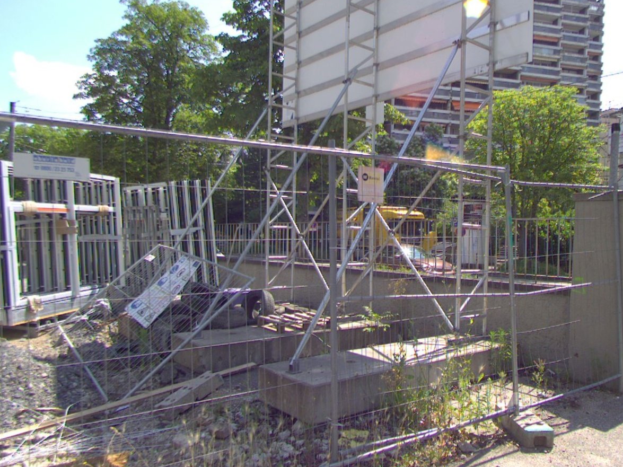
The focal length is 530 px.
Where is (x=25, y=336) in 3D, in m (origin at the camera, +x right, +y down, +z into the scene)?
(-4.19, 1.48, 8.05)

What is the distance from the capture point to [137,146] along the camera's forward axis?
25442 mm

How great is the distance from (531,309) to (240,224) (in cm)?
733

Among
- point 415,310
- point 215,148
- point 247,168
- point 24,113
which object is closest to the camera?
point 24,113

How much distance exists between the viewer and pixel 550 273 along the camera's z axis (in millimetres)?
5854

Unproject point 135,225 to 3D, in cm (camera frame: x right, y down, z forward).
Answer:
(-375, -17, 1162)

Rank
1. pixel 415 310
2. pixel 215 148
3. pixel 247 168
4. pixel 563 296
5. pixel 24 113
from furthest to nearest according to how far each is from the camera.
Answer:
pixel 247 168 → pixel 215 148 → pixel 415 310 → pixel 563 296 → pixel 24 113

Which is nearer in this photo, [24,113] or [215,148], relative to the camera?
[24,113]

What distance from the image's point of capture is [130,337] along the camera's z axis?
752 centimetres

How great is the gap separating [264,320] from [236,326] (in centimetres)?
36

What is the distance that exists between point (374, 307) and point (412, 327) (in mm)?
826

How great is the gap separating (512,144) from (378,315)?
23753 millimetres

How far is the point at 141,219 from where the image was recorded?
11018 mm

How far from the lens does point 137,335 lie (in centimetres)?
724

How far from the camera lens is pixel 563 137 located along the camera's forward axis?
28.9m

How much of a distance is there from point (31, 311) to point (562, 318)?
736cm

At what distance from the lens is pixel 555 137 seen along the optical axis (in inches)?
1174

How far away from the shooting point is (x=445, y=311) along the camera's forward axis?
18.9 ft

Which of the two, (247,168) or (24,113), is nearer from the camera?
(24,113)

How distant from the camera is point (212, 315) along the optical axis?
18.2 ft

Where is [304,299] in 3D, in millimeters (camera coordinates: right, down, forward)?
(-107, 1152, 9501)

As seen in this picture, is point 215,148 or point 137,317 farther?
point 215,148

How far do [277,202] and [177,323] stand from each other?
1864 millimetres
